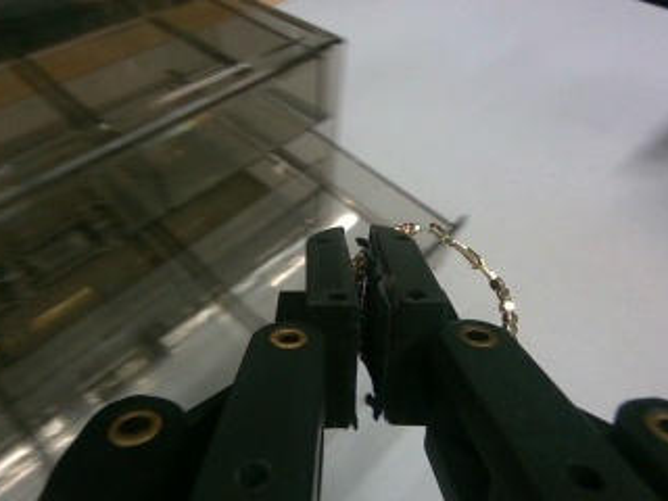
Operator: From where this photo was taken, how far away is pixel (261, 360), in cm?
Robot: 7 cm
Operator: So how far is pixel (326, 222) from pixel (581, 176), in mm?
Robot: 169 mm
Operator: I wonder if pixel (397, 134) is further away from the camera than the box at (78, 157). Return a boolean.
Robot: True
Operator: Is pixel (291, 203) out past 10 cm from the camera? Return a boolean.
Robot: True
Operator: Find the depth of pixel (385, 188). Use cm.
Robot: 27 cm
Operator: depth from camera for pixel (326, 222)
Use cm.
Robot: 23 cm
